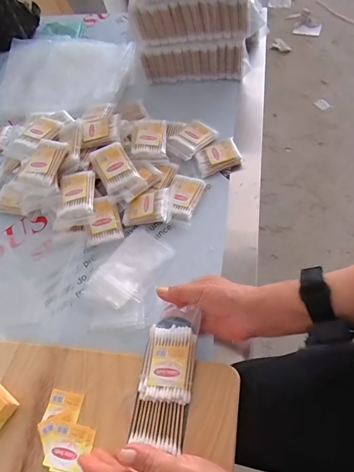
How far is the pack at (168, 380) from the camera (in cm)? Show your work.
Edges: (188, 305), (160, 449)
Actual span: about 16.5 cm
Span in the image = sqrt((188 - 160)^2 + (449 - 305)^2) = 147 px
Focal length: about 350 px
Depth = focal length * actual span / span in the image = 350 * 16.5 / 147 = 39.3 cm
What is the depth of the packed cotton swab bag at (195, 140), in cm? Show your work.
Edges: (172, 154), (208, 126)
Actual span: about 8.0 cm
Span in the image = sqrt((208 - 172)^2 + (154 - 126)^2) = 46 px
Depth = focal length * actual span / span in the image = 350 * 8.0 / 46 = 60.9 cm
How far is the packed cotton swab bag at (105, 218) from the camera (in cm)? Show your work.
Edges: (104, 196), (104, 243)
Actual span: about 7.2 cm
Span in the image = 243 - 196 = 47 px
Depth = focal length * actual span / span in the image = 350 * 7.2 / 47 = 53.6 cm
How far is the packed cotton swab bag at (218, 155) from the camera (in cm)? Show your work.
Edges: (196, 165), (238, 150)
Actual span: about 7.6 cm
Span in the image = sqrt((238 - 196)^2 + (165 - 150)^2) = 45 px
Depth = focal length * actual span / span in the image = 350 * 7.6 / 45 = 59.1 cm
